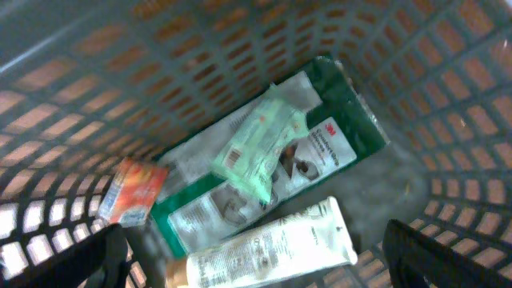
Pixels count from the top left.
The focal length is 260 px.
Prompt: Suppose the image were accidentally flipped horizontally. Would the small orange packet @ (131, 190) then show up to the left or right of the white tube @ (272, 245)?
Response: right

Prompt: Using pixel coordinates with the origin at the top-left corner, does the pale green pack @ (260, 144) have a smaller x value than the small orange packet @ (131, 190)?
Response: no

Prompt: Suppose the dark green flat packet @ (351, 127) leans over sideways onto the white tube @ (272, 245). Which side of the dark green flat packet @ (351, 127) should be propped, right or left, camera's view?
Response: left

Prompt: If objects are stored in an array ordered by image column, with index 0 at the left, which gets the last index: the dark green flat packet @ (351, 127) or the pale green pack @ (260, 144)?
Response: the dark green flat packet

